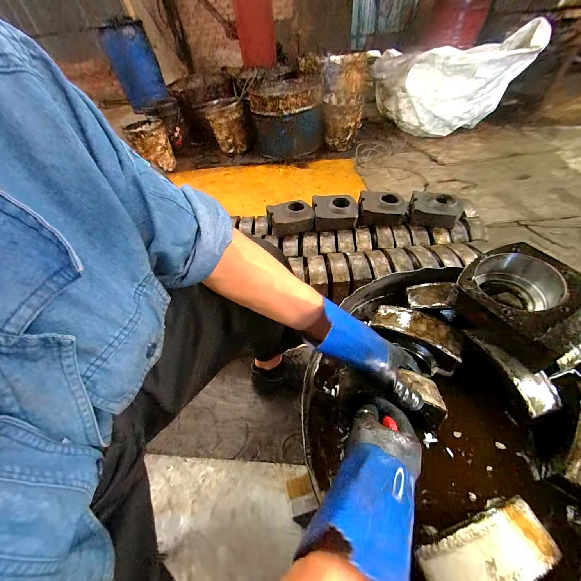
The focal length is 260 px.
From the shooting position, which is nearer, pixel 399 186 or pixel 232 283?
pixel 232 283

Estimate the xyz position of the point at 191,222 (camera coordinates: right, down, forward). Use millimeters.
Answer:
(-117, -81, 307)

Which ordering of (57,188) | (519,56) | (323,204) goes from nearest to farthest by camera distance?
(57,188) < (323,204) < (519,56)

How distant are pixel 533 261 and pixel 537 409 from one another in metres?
0.24

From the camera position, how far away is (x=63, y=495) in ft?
0.60

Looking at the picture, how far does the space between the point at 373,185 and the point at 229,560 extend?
6.735 feet

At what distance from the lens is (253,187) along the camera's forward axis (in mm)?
1971

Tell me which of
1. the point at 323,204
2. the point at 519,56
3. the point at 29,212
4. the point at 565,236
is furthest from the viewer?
the point at 519,56

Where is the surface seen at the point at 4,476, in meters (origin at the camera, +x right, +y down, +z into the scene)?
(-0.175, 0.113, 0.158)

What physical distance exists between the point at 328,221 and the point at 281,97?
139.3 cm

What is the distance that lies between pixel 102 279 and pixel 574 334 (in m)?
0.58

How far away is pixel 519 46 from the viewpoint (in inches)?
71.11

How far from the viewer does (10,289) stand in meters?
0.16

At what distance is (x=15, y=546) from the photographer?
0.16 m

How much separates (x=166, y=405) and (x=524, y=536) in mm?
492

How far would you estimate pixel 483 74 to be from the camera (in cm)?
188.2

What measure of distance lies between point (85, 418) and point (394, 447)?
294mm

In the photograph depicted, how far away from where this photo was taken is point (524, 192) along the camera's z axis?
1585 millimetres

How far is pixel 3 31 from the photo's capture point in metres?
0.17

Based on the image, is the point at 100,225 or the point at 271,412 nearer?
the point at 100,225

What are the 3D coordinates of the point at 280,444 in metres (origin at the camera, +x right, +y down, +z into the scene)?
(-0.029, 0.426, 0.714)

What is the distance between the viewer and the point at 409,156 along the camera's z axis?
2.12 m

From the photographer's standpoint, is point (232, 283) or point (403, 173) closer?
point (232, 283)
